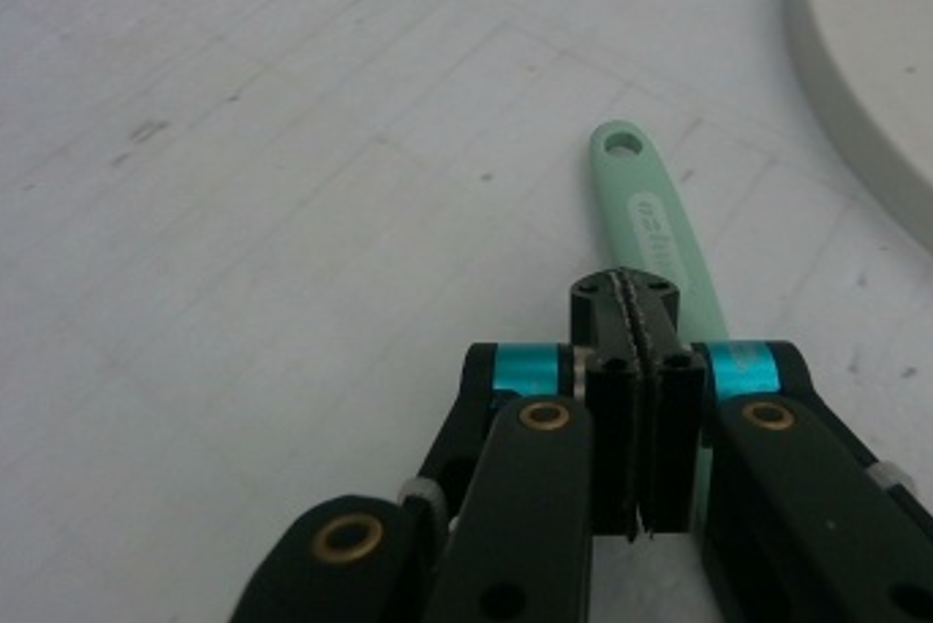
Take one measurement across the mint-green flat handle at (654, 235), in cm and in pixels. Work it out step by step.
True size: about 1.8 cm
Edge pixels: (610, 253), (688, 222)
Size in pixels = sqrt((688 - 610)^2 + (253 - 222)^2) = 84 px
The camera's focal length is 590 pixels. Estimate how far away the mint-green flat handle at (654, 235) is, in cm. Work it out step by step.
Distance = focal length * true size / size in pixels = 590 * 1.8 / 84 = 12.6 cm
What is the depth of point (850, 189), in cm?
13.1
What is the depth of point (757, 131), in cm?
13.9
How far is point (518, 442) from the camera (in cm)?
6.5
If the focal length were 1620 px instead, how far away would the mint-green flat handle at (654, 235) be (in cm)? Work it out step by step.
Distance = focal length * true size / size in pixels = 1620 * 1.8 / 84 = 34.7 cm
